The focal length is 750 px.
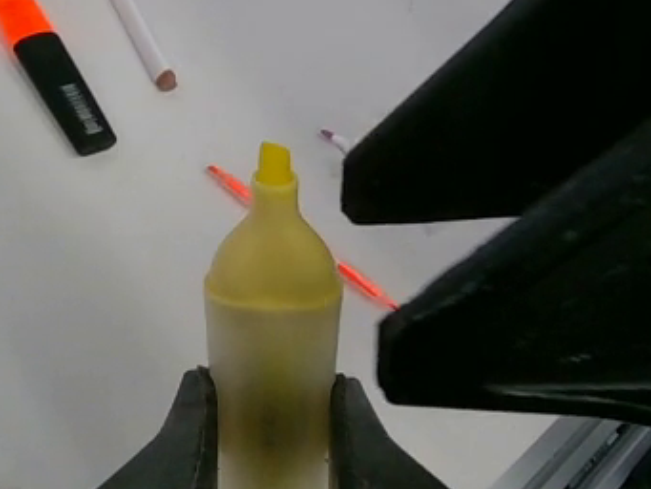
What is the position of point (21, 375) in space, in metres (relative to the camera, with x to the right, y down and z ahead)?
(-0.140, 0.060, 0.334)

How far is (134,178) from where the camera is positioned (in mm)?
411

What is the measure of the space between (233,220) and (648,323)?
34.7 centimetres

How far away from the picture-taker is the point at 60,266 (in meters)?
0.368

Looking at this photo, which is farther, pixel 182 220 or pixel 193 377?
pixel 182 220

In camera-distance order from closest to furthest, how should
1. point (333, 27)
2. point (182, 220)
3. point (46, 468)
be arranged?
point (46, 468)
point (182, 220)
point (333, 27)

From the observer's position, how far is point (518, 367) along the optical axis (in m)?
0.093

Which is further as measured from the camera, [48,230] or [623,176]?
[48,230]

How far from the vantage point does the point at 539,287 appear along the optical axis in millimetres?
87

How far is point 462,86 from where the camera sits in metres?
0.136

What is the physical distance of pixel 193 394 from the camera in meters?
0.128

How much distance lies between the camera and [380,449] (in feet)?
0.334

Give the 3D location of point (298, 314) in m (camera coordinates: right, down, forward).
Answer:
(-0.004, 0.011, 0.121)

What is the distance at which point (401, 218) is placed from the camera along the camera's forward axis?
0.146 metres

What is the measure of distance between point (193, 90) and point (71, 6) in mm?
88

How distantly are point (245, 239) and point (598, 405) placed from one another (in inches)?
2.26

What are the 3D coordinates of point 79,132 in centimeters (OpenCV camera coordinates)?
(-13.3, -6.0, 40.0)

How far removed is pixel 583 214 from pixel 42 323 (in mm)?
316

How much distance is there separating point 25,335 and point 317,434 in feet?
0.818

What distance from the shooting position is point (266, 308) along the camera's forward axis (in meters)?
0.119

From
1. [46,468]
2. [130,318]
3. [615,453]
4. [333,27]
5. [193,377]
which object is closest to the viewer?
[193,377]

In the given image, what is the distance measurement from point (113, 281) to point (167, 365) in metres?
0.052

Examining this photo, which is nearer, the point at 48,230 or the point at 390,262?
the point at 48,230
